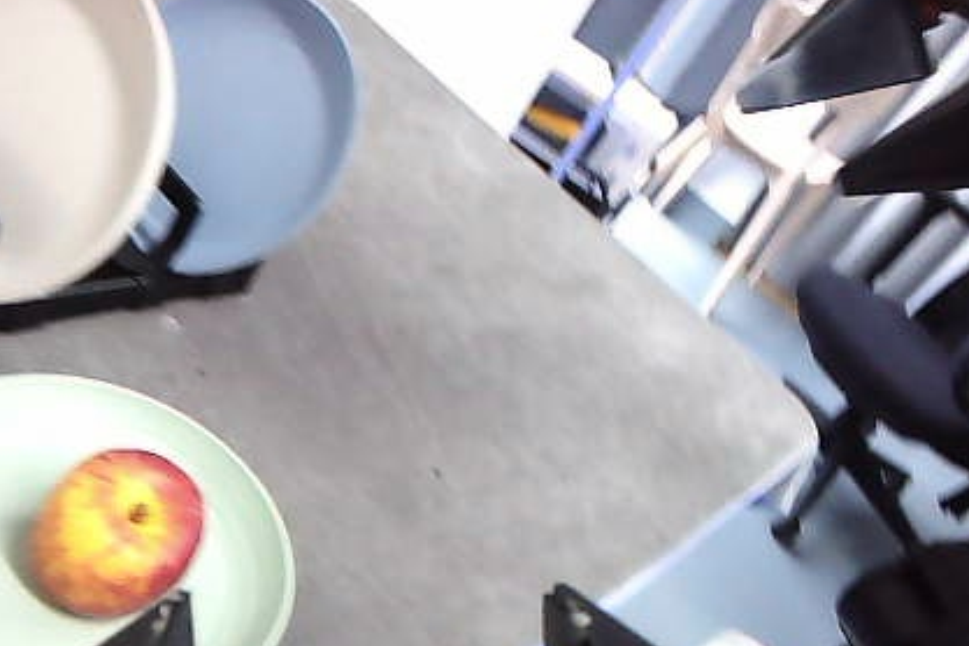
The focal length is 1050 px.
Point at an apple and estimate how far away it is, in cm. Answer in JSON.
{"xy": [117, 530], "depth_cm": 44.1}
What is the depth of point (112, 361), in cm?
61.7
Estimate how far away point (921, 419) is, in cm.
226.9
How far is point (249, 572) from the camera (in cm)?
53.2
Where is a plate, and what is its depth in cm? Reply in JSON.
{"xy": [31, 59], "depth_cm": 58.3}
